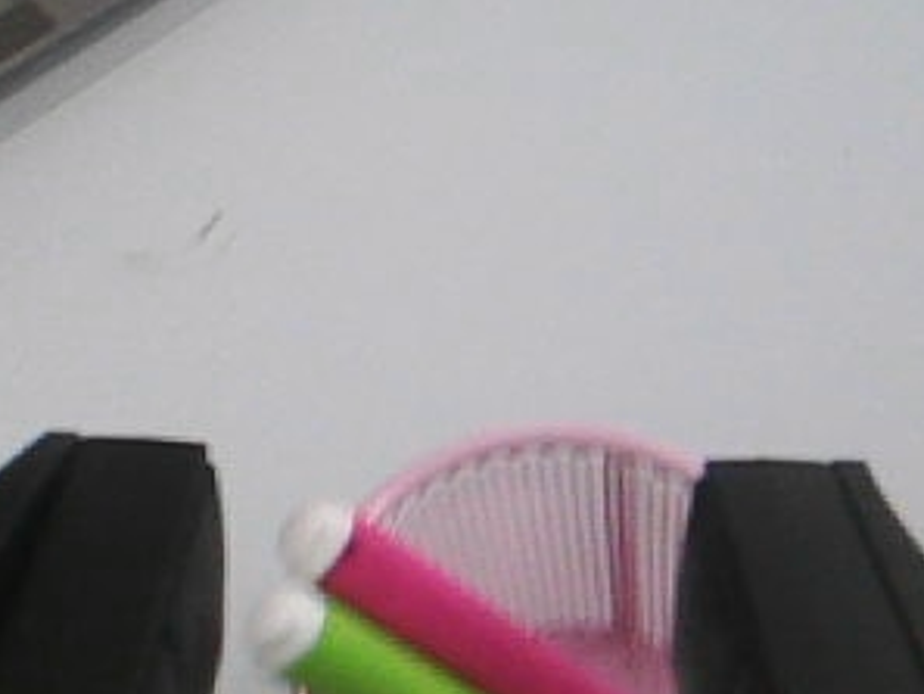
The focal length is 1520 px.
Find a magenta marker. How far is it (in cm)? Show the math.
Location: (353, 558)
Opposite edges: (458, 674), (498, 611)
Size in pixels = √((498 - 458)² + (674 - 611)²) = 75 px
Actual size ≈ 1.3 cm
Depth = focal length × actual size / size in pixels = 1520 × 1.3 / 75 = 26.3 cm
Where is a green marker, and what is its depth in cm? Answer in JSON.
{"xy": [312, 642], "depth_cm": 24.6}
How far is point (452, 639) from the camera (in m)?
0.268
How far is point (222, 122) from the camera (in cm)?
46.7
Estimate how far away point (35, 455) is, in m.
0.109
